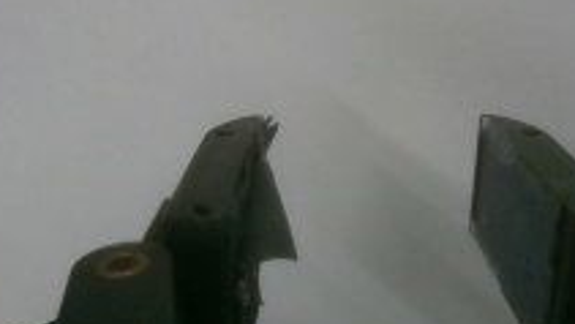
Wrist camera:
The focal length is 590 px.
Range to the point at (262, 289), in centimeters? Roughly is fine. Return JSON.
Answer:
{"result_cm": 14}
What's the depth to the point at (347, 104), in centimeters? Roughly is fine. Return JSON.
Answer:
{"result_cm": 14}
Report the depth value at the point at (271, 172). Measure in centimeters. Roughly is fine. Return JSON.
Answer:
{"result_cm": 14}
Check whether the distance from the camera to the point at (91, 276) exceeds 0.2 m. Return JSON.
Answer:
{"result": false}
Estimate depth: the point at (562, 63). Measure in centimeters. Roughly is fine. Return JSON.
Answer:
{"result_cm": 14}
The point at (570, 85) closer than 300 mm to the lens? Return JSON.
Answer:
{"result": true}
